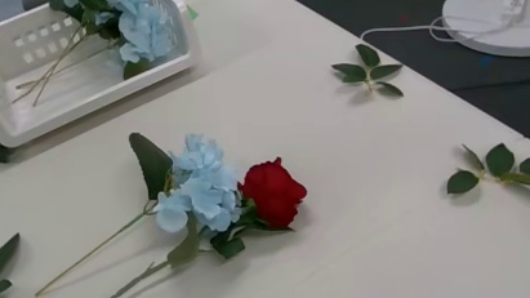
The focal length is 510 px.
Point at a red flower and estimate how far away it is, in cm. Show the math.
Position in the image: (275, 195)
Endpoints: (251, 167), (294, 217)
Apparent size = √((294 − 251)² + (217 − 167)²) = 66 px
Real size ≈ 7.9 cm
Depth = focal length × real size / apparent size = 510 × 7.9 / 66 = 61.0 cm
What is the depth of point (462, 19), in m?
2.041
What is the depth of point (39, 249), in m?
0.664
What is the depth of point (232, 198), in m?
0.580
